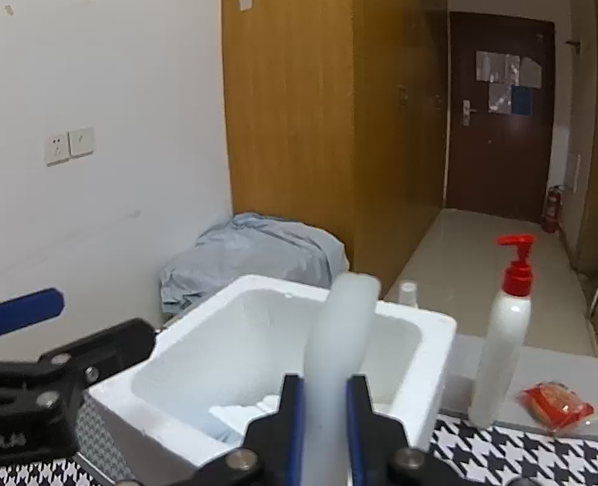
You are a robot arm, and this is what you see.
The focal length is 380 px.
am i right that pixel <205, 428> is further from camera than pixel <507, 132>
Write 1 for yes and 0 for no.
0
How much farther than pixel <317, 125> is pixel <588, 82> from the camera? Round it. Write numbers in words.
Sixty-five centimetres.
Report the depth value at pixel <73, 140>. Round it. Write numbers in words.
Ninety-nine centimetres.
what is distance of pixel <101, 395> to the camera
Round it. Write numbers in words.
Eighteen centimetres.
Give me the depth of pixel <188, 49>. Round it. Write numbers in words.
One hundred thirty-one centimetres.
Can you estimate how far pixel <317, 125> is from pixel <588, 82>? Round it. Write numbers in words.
Two hundred thirty-one centimetres.
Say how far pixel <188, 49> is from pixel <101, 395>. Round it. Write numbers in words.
One hundred forty-five centimetres.
